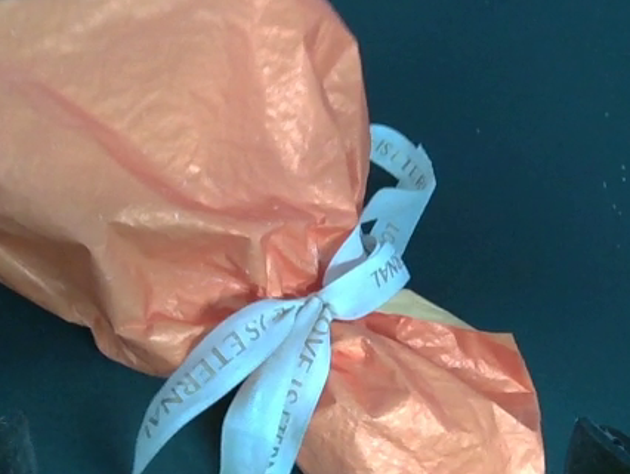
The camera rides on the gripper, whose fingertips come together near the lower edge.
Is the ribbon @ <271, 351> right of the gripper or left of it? left
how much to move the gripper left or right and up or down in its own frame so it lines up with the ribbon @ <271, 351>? left: 0.014m, then down: 0.075m
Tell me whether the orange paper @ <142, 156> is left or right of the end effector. left
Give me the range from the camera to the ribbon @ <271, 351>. 0.250m
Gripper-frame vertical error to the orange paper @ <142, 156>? up: 0.006m
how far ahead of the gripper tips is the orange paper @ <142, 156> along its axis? 0.151m
